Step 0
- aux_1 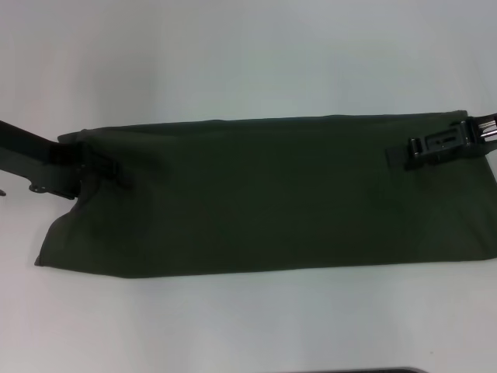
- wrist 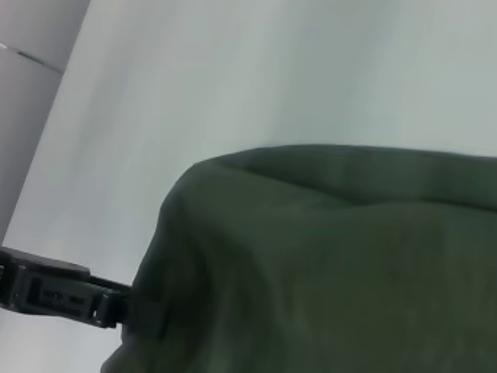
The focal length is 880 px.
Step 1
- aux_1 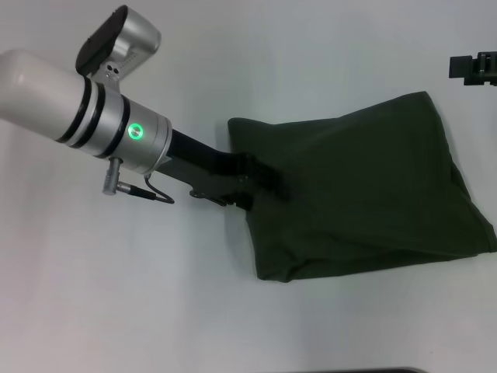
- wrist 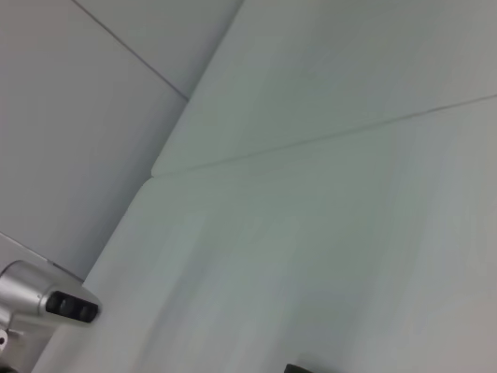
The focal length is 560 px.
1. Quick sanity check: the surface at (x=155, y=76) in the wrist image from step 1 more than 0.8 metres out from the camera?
yes
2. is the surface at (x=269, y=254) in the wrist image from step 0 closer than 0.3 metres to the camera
no
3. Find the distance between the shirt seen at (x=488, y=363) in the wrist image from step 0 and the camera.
The depth is 0.318 metres.
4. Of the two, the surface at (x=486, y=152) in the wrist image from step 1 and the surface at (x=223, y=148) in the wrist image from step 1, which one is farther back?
the surface at (x=223, y=148) in the wrist image from step 1
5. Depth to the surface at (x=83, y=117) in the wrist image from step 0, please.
0.805 metres from the camera.
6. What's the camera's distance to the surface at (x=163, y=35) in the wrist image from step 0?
Approximately 0.718 metres.
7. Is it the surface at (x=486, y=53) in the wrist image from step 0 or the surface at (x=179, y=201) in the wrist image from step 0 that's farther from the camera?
My answer is the surface at (x=179, y=201) in the wrist image from step 0.
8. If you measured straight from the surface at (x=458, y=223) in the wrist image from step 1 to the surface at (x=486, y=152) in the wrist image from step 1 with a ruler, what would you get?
0.067 metres
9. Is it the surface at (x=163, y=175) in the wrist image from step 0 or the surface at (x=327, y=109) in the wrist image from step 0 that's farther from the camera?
The surface at (x=163, y=175) in the wrist image from step 0 is further away.
